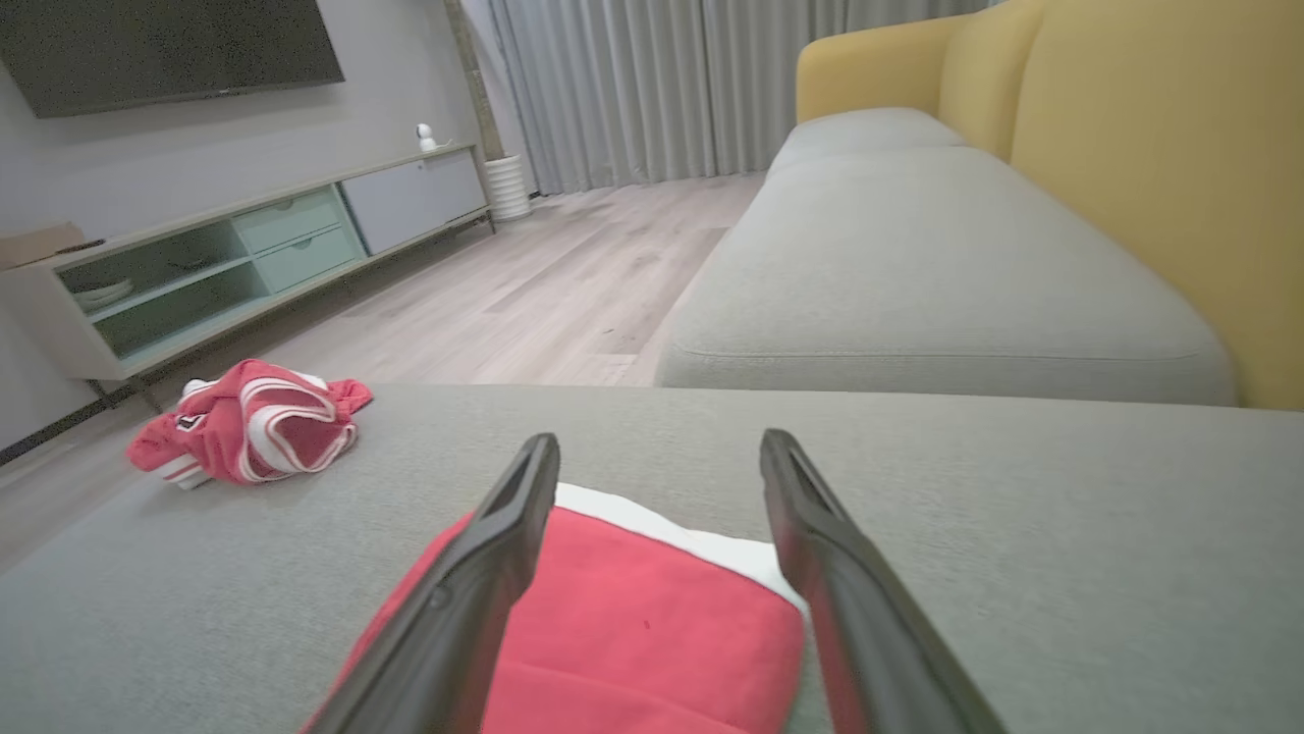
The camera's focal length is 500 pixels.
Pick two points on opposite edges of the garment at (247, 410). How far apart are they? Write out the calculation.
Physical size ≈ 9.6 cm
Opposite edges: (244, 360), (253, 483)
Apparent size = √((253 - 244)² + (483 - 360)²) = 123 px
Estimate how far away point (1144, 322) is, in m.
0.441
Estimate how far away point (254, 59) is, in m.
1.919
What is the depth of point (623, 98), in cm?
341.1
